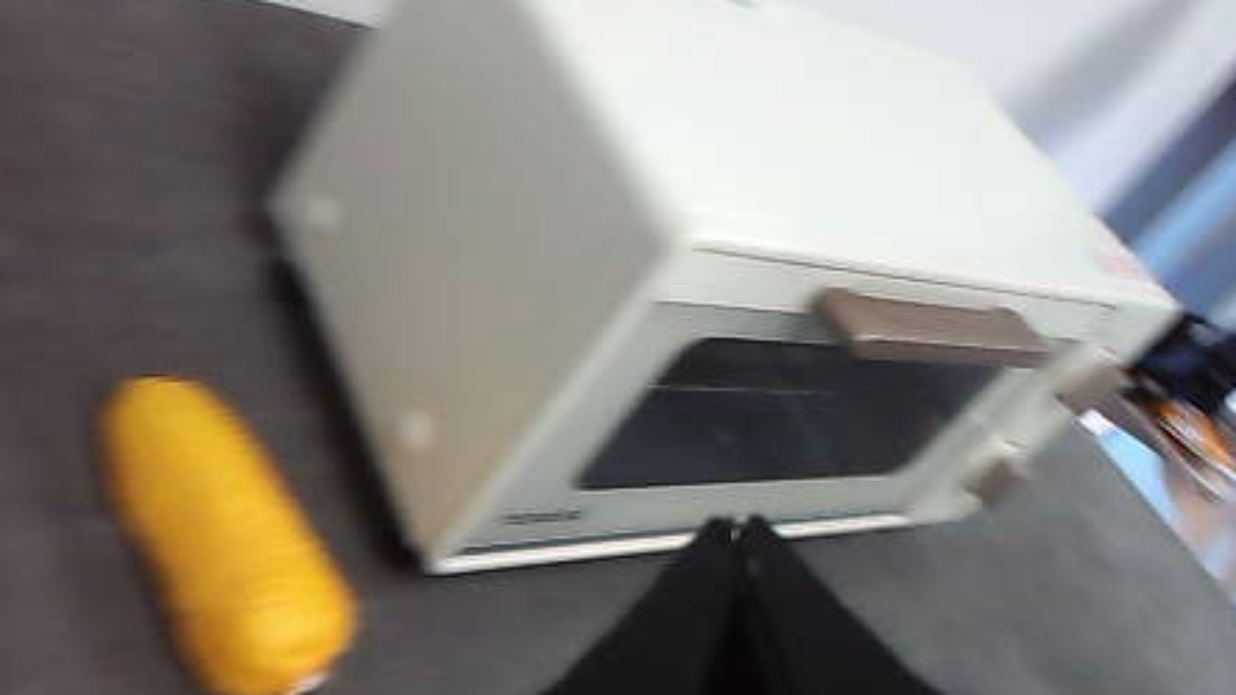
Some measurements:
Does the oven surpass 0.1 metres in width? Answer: yep
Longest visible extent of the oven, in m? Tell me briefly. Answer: 0.407 metres.
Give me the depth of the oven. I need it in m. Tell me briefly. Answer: Roughly 0.408 metres.
